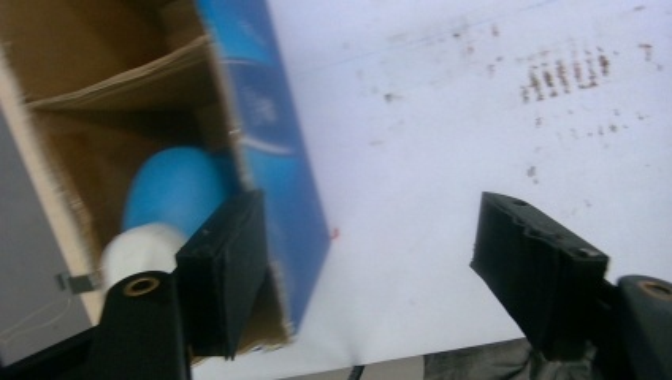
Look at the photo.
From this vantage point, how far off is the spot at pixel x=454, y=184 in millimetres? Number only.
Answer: 315
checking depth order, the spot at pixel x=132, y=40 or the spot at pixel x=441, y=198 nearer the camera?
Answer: spot at pixel x=132, y=40
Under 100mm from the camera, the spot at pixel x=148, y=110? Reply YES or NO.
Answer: NO
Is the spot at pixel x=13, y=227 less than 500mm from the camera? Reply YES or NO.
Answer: NO
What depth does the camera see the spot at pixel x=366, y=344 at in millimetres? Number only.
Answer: 353
